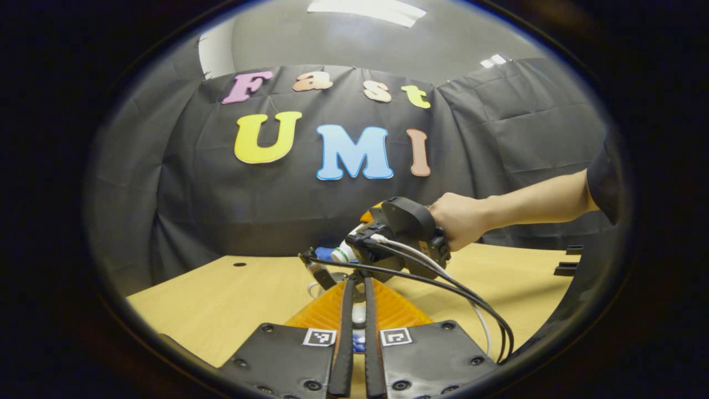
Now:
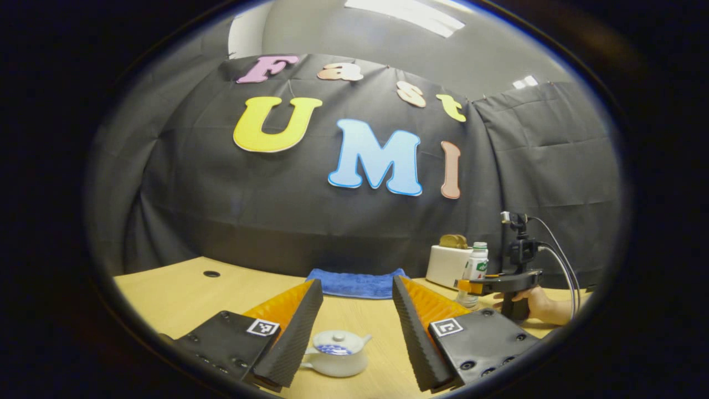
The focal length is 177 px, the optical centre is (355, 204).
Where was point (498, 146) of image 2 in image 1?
[462, 124]
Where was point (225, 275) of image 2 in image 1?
[249, 264]
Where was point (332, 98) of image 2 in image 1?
[309, 108]
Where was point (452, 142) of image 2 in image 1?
[418, 128]
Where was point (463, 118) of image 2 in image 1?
[427, 105]
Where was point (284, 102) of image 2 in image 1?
[270, 117]
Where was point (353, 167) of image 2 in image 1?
[335, 163]
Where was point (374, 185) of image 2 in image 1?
[353, 175]
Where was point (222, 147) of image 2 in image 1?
[228, 163]
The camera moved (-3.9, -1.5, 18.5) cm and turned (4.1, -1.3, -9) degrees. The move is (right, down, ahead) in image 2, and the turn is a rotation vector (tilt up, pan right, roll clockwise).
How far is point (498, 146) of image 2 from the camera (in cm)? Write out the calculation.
Same point in image 1: (462, 124)
Lens distortion: too large to triangulate
Depth ≈ 78.3 cm
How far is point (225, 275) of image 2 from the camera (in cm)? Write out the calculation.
Same point in image 1: (249, 264)
Lens distortion: too large to triangulate
Depth ≈ 42.3 cm
